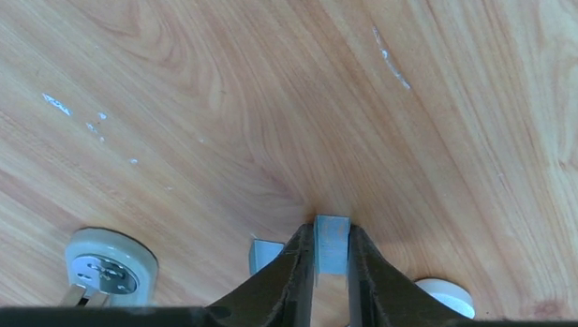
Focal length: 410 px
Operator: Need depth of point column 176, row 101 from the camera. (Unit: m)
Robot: 0.124 m
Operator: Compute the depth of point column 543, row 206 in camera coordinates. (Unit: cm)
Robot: 12.2 cm
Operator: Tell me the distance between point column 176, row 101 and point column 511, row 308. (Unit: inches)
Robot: 6.1 in
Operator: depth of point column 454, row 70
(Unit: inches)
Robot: 3.9 in
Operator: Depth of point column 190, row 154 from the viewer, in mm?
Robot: 136 mm
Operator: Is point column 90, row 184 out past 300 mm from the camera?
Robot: No
